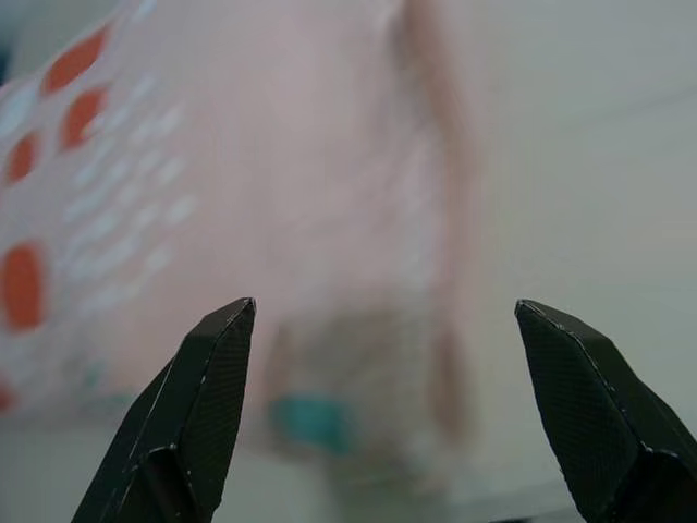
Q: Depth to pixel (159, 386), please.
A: About 8 centimetres
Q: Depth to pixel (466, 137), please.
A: About 26 centimetres
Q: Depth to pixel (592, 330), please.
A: About 9 centimetres
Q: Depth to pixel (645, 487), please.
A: About 7 centimetres
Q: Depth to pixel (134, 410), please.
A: About 7 centimetres
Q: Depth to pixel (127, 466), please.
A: About 6 centimetres
